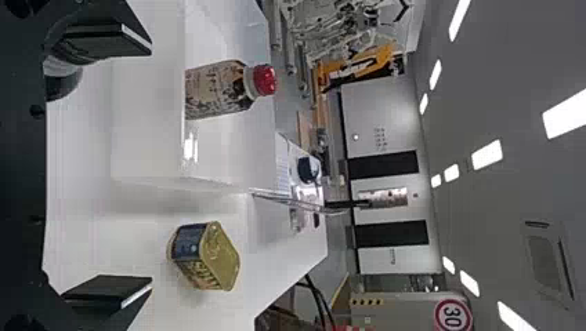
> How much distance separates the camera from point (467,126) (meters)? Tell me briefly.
The camera sees point (467,126) at a depth of 5.1 metres.
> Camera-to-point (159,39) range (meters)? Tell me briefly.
From where the picture was taken, point (159,39) is about 0.3 metres away.
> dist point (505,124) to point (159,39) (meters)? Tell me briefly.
The distance from point (505,124) to point (159,39) is 4.5 metres.
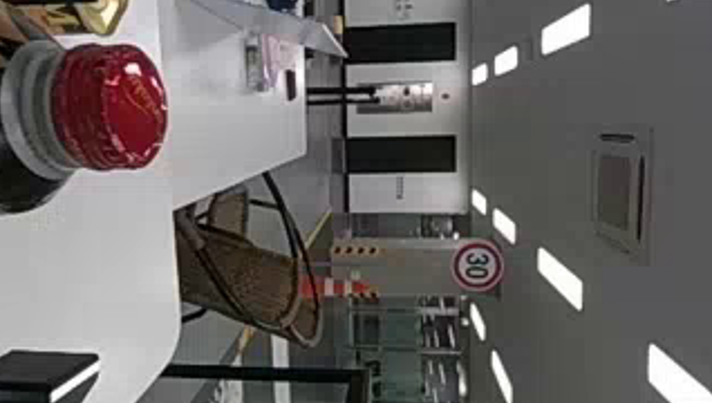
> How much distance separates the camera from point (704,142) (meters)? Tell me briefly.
The camera sees point (704,142) at a depth of 2.7 metres.
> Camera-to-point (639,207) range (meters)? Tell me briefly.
From where the picture was taken, point (639,207) is about 3.4 metres away.
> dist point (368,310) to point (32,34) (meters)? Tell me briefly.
The distance from point (368,310) to point (32,34) is 10.2 metres.
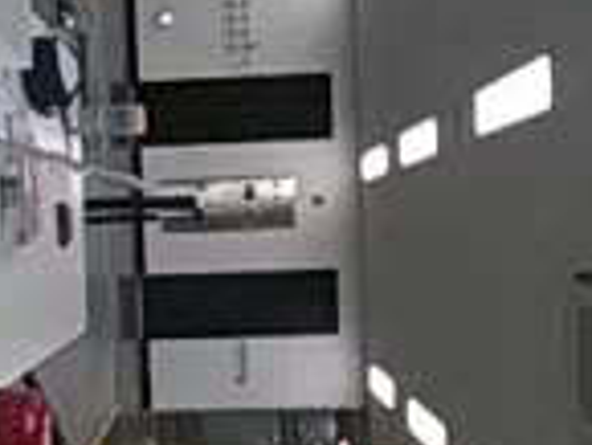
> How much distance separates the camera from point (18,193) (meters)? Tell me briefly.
The camera sees point (18,193) at a depth of 1.2 metres.
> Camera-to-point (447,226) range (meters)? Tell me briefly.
From where the picture was taken, point (447,226) is about 6.6 metres away.
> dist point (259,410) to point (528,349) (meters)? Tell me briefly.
The distance from point (259,410) to point (528,349) is 5.3 metres.
